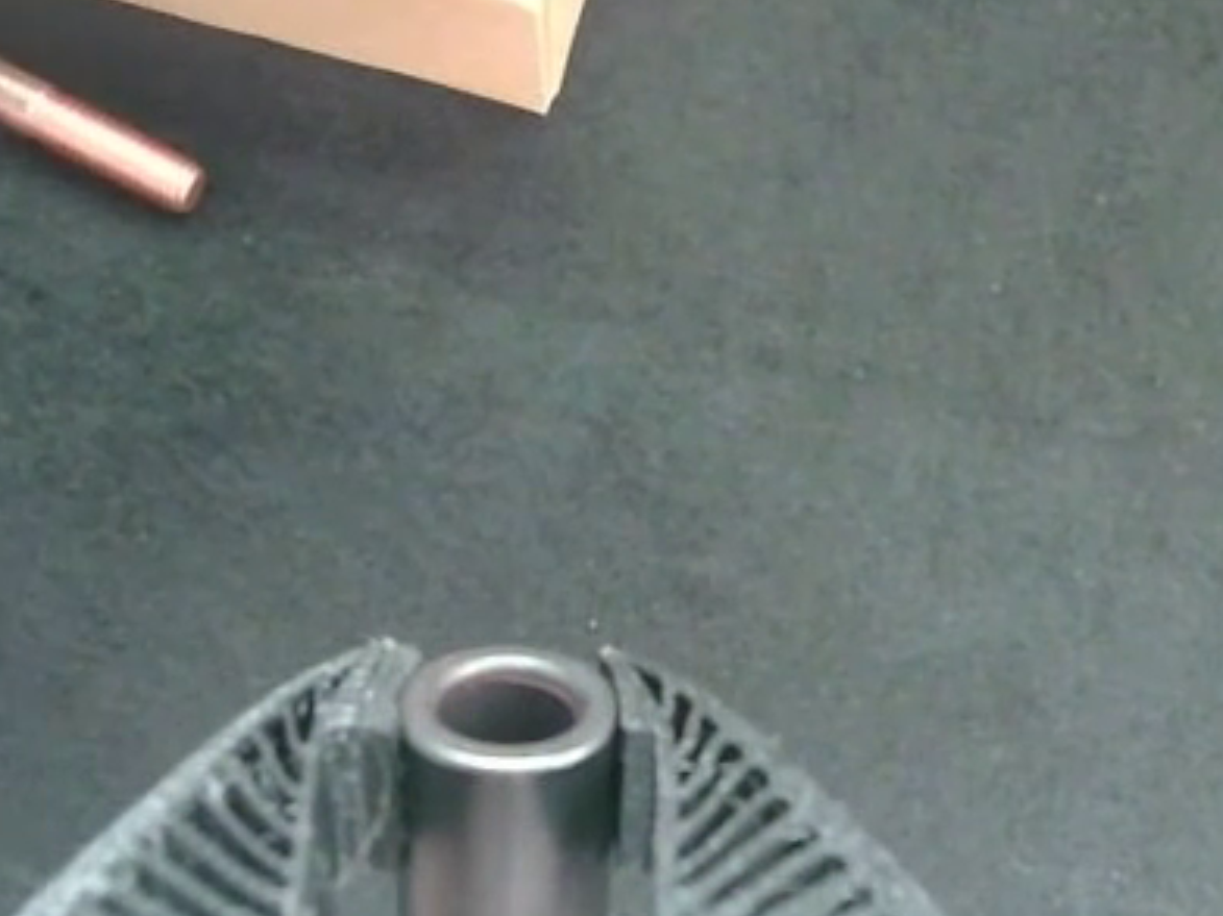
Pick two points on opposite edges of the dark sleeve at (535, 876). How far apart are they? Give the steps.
Real size ≈ 1.9 cm
Edge pixels: (398, 876), (611, 876)
Apparent size = 611 - 398 = 213 px
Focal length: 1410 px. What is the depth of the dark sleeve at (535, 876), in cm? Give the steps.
Depth = focal length × real size / apparent size = 1410 × 1.9 / 213 = 12.6 cm
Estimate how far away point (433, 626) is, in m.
0.235
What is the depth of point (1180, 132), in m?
0.248
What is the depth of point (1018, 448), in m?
0.239
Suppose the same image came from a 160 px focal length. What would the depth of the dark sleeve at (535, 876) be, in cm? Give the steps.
Depth = focal length × real size / apparent size = 160 × 1.9 / 213 = 1.4 cm
